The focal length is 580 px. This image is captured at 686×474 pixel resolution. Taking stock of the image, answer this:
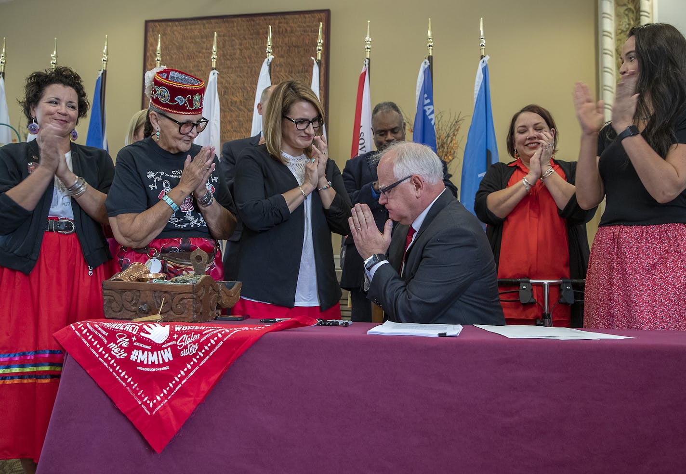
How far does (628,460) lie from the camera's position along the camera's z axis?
132 cm

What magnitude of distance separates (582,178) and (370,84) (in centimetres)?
345

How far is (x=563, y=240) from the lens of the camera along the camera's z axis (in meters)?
2.81

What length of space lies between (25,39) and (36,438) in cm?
548

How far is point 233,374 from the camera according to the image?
5.02 feet

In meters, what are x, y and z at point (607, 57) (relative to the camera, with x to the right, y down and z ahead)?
(2.24, -1.52, 4.89)

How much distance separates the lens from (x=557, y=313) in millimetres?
2711

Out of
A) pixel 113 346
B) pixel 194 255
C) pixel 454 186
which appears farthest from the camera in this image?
pixel 454 186

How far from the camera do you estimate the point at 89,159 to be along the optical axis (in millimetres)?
2502

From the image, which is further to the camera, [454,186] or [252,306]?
[454,186]

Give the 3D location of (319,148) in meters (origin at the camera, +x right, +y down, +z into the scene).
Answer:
(-0.10, -0.39, 2.57)

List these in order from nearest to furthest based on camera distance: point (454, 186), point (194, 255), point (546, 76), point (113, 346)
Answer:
point (113, 346) → point (194, 255) → point (454, 186) → point (546, 76)

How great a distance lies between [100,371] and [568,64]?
4844 millimetres

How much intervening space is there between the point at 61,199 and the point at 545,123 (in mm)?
2382

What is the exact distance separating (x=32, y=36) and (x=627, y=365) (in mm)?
6757

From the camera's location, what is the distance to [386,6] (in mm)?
5508

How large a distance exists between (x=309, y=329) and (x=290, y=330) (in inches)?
2.5

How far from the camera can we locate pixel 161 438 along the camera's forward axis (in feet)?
4.87

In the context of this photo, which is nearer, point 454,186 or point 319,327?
point 319,327

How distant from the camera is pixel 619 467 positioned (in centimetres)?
132

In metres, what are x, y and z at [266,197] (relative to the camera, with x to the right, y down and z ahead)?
(-0.34, -0.18, 2.59)

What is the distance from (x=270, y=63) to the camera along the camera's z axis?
4949mm

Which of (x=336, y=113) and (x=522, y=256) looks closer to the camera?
(x=522, y=256)
